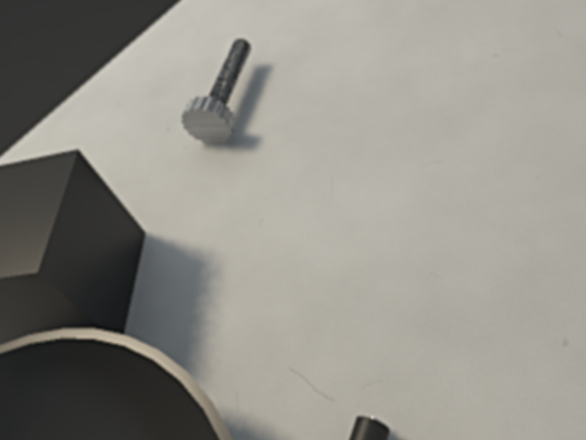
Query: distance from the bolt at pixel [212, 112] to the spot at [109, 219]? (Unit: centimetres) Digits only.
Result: 6.7
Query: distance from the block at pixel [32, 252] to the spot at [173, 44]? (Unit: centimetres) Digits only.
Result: 19.0
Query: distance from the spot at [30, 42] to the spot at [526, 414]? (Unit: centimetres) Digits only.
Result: 205.3
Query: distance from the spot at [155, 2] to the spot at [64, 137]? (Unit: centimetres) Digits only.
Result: 163.8
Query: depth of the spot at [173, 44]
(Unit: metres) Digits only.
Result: 0.337
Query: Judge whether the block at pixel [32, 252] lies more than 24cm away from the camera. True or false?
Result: false
